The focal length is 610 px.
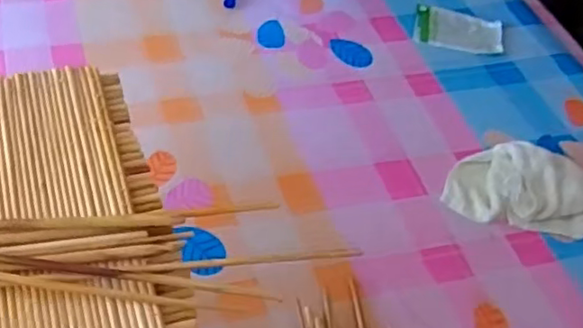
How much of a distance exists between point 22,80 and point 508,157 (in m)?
0.756

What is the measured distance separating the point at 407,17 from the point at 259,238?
0.591 m

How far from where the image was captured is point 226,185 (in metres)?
0.932

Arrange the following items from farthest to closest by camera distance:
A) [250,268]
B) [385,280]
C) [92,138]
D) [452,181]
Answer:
[452,181] → [385,280] → [250,268] → [92,138]

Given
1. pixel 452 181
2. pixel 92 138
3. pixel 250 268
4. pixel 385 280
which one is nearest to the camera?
pixel 92 138

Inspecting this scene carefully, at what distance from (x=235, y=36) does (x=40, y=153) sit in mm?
610

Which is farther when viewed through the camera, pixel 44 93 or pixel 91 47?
pixel 91 47

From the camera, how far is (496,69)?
1220 mm

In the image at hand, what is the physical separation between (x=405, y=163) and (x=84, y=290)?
2.090 ft

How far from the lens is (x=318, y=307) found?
850mm

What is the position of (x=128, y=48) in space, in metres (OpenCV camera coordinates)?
(-0.295, -0.209, 1.073)

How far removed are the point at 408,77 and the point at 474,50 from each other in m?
0.153

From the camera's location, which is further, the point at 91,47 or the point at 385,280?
the point at 91,47

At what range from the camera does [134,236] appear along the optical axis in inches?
21.93

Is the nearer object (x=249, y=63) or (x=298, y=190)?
(x=298, y=190)

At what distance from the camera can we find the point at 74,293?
0.518 m

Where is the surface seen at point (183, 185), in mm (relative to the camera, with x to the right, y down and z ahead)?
(-166, 32, 918)

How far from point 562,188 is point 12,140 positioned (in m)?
0.815

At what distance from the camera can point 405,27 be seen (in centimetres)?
124.7

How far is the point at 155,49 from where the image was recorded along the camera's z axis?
1.085 metres

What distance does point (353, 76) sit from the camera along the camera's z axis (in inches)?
45.19

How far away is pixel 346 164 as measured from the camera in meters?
1.026

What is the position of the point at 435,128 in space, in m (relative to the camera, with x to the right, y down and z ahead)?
(0.234, -0.060, 1.113)
